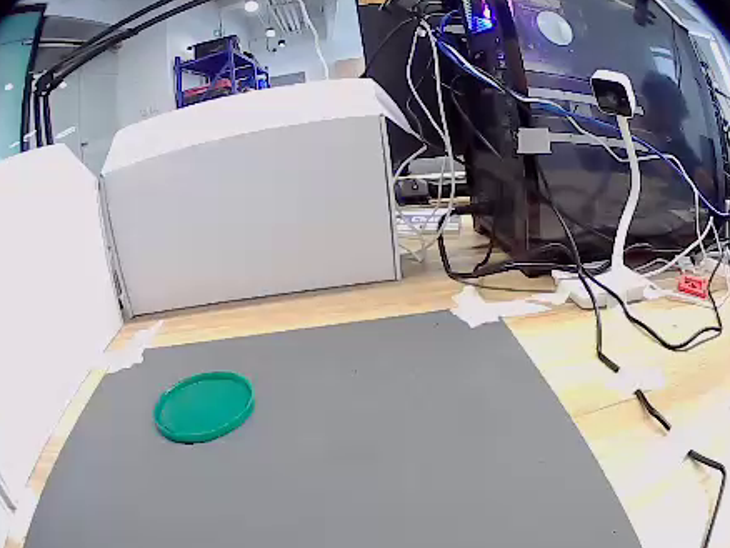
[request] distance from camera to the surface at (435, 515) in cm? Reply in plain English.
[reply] In camera coordinates, the surface at (435, 515) has a depth of 21.8 centimetres.
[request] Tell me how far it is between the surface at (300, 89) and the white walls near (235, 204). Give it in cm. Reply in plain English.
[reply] In the real scene, the surface at (300, 89) and the white walls near (235, 204) are separated by 15.7 centimetres, point to point.
